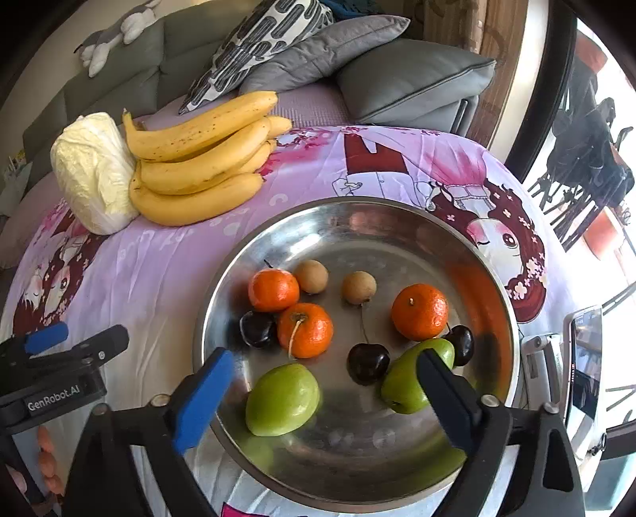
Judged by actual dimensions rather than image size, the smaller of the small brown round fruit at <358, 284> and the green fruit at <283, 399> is the small brown round fruit.
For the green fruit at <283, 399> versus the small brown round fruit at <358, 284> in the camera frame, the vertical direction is down.
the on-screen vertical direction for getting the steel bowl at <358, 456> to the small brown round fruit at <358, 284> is up
